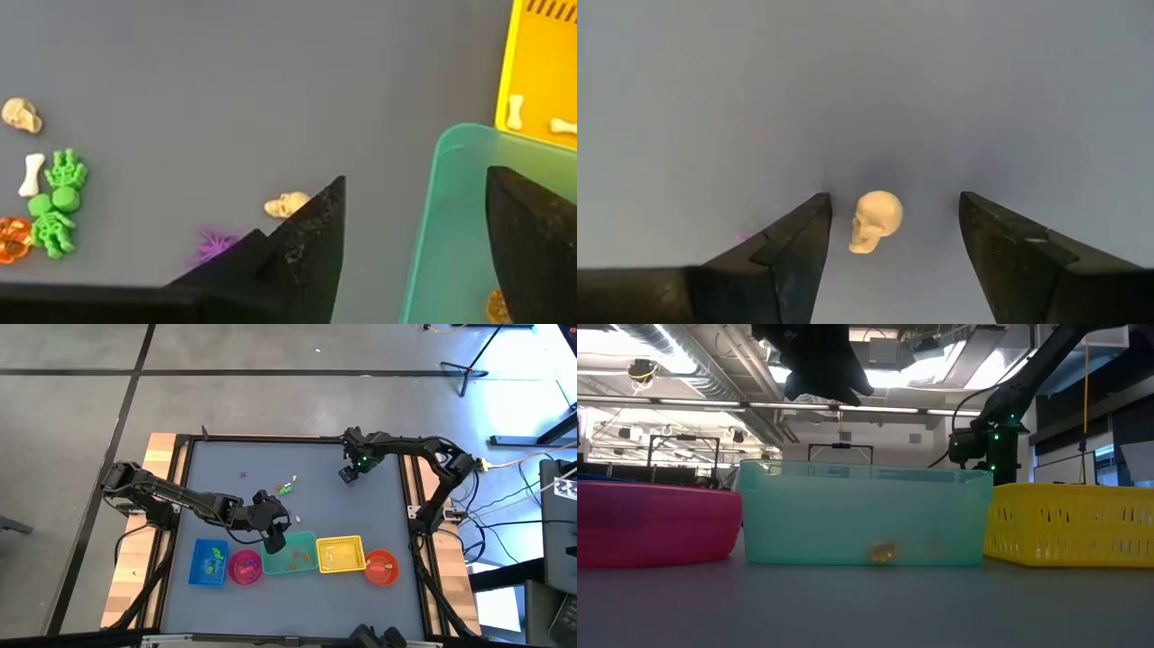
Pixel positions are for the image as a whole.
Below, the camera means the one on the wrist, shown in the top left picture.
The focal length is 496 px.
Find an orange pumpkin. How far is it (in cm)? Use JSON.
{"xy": [3, 239], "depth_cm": 24.8}
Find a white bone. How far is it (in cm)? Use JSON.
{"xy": [34, 176], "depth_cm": 26.9}
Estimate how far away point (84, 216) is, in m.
0.265
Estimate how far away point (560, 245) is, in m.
0.070
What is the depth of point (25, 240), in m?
0.250
